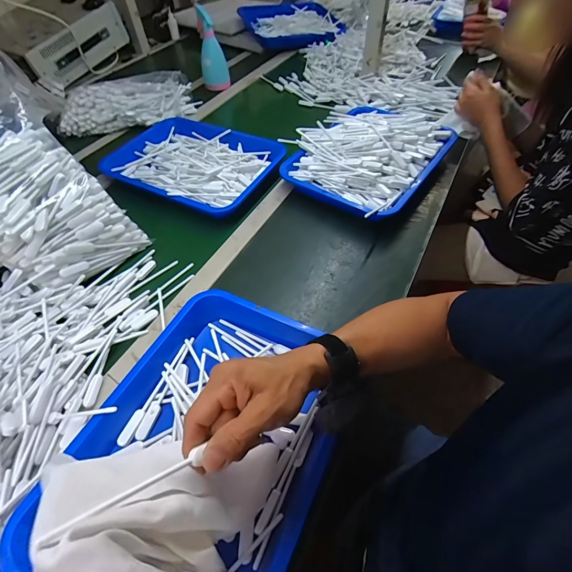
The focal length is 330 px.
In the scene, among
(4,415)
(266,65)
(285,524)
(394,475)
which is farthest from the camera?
(266,65)

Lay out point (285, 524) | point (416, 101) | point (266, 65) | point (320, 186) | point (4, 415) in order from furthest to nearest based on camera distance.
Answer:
point (266, 65) → point (416, 101) → point (320, 186) → point (4, 415) → point (285, 524)

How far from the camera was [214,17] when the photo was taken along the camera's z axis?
1.175 meters

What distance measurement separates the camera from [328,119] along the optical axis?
0.798 meters

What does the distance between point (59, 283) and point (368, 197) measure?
567 mm

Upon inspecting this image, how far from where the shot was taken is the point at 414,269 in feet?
1.834

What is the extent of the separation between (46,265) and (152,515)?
43.6 centimetres

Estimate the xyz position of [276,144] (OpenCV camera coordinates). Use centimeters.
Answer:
(-2.1, -32.1, 74.6)

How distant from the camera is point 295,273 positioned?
22.55 inches

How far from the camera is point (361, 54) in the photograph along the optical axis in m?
1.048

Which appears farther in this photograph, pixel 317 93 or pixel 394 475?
pixel 317 93

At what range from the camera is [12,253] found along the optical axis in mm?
477

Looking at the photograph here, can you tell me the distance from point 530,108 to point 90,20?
1512 mm

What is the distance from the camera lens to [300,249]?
2.004 ft

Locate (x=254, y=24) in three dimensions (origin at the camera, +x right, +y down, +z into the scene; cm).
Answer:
(-11.6, -95.7, 120.0)

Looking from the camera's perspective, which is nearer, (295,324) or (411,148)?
(295,324)

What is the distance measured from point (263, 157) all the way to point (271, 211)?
187mm

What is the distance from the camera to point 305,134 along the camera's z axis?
2.381 ft

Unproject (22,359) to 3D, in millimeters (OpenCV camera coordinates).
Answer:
(-359, 100, 447)

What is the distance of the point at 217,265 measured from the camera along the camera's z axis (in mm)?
599

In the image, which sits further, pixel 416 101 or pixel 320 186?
pixel 416 101

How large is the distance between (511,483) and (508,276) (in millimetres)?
748

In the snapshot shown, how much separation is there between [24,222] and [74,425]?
29.3 cm
